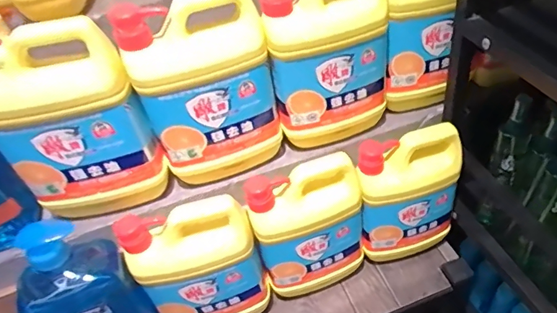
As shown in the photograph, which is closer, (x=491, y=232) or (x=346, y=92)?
(x=346, y=92)

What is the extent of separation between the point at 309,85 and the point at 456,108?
8.07 inches

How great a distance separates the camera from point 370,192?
1.912 feet

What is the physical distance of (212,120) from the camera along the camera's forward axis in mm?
534

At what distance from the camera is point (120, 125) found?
0.512 m

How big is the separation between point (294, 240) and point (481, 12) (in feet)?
1.168

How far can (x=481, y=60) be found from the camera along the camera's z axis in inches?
24.89

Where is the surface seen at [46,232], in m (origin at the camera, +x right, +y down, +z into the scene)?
(-0.229, 0.078, 0.487)

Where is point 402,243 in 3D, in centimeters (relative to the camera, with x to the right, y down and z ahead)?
(18.7, 13.1, 65.8)

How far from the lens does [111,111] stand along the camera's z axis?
497mm

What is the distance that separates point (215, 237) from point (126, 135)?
0.499 feet

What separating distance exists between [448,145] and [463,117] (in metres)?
0.050

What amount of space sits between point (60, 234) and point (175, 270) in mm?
129

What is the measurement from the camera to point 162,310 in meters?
0.603

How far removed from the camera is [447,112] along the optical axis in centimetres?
60.0

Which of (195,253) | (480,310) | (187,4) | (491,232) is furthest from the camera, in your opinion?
(480,310)

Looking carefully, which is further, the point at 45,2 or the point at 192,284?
the point at 192,284

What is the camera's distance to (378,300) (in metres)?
0.650

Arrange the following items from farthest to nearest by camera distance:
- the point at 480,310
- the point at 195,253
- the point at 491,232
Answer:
the point at 480,310, the point at 491,232, the point at 195,253

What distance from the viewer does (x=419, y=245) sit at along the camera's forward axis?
676mm

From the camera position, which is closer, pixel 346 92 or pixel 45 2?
pixel 45 2

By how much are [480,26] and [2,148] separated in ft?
1.756

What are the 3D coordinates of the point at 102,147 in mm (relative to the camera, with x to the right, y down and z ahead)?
(-185, -8, 520)
